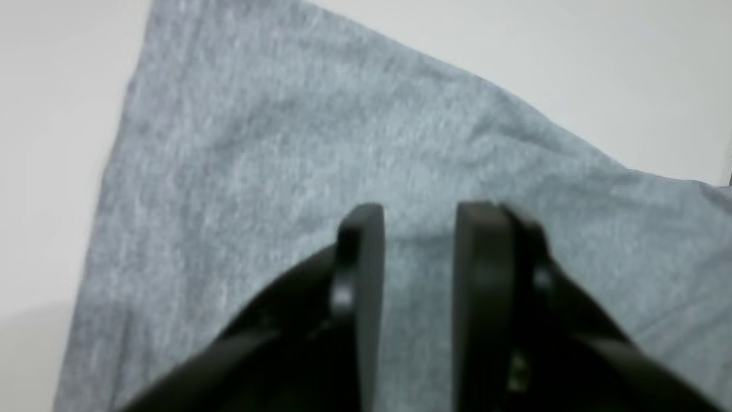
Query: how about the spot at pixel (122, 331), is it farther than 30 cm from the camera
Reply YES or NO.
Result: NO
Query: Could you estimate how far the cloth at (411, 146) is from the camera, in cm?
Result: approximately 27.2 cm
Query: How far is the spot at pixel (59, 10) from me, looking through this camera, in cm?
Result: approximately 22.8 cm
